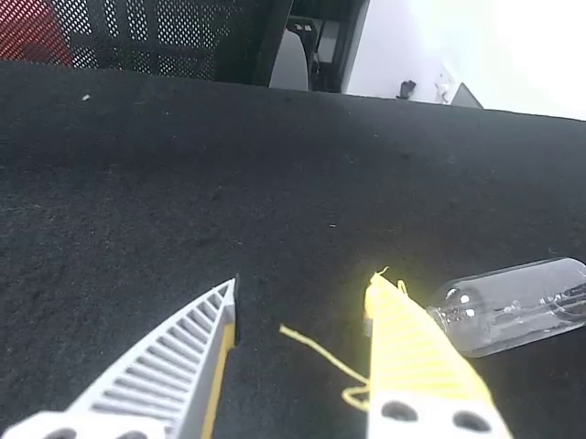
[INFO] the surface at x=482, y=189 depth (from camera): 35.5 centimeters.
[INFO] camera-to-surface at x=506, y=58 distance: 117.2 centimeters.
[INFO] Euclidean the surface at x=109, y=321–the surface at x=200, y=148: 16.7 centimeters.
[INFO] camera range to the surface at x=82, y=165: 31.3 centimeters.
